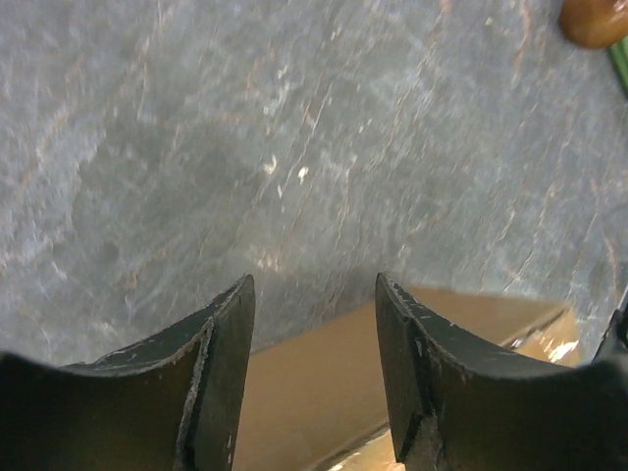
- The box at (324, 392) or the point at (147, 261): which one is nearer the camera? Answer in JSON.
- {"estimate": "box at (324, 392)"}
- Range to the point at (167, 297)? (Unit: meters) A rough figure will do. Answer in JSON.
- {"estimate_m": 0.24}
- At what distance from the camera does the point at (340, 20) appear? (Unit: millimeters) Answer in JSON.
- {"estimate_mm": 308}
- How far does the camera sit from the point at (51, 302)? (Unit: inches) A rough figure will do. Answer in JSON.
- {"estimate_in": 8}
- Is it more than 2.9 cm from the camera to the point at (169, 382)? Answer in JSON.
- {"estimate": true}
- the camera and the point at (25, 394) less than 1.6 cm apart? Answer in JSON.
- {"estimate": false}
